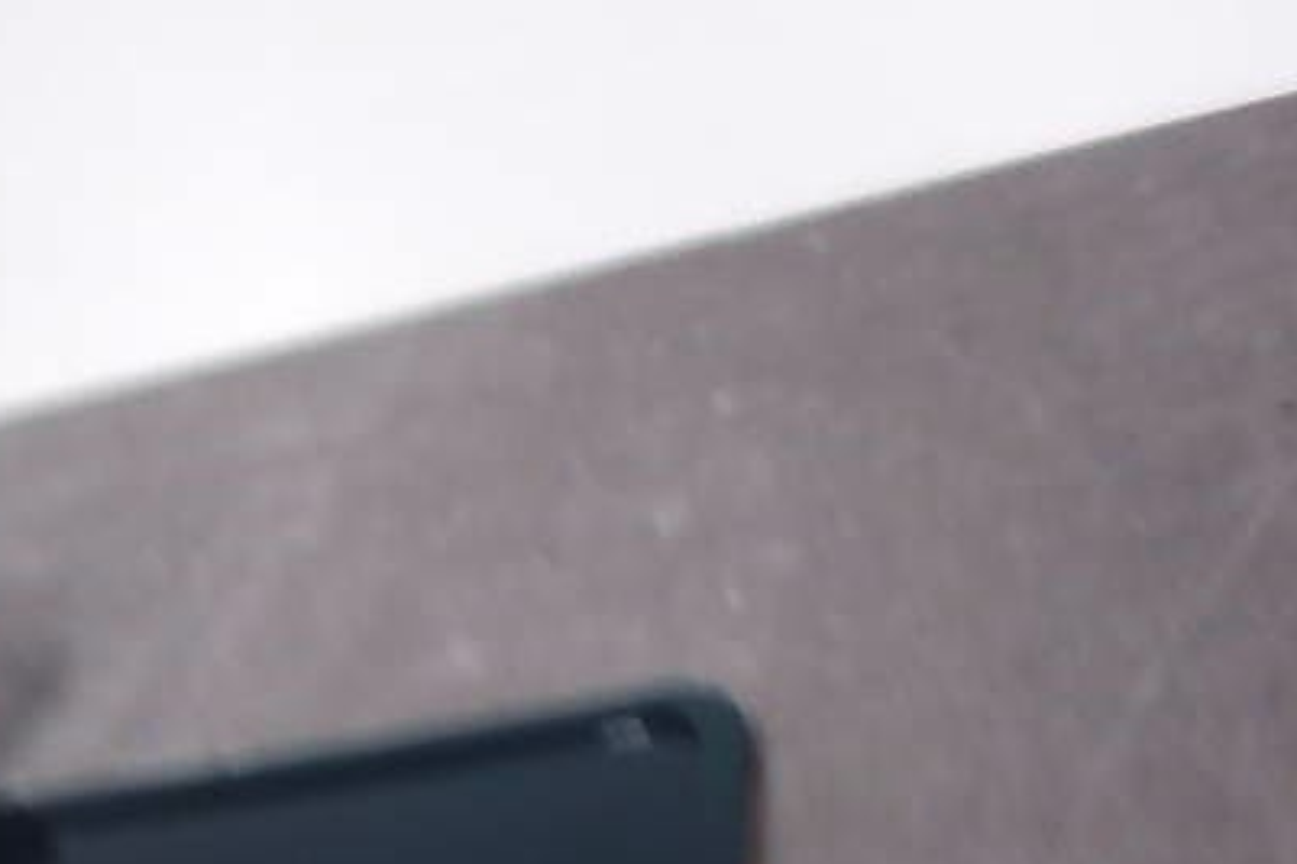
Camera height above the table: 0.224 meters.
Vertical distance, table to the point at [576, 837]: 0.000 meters.
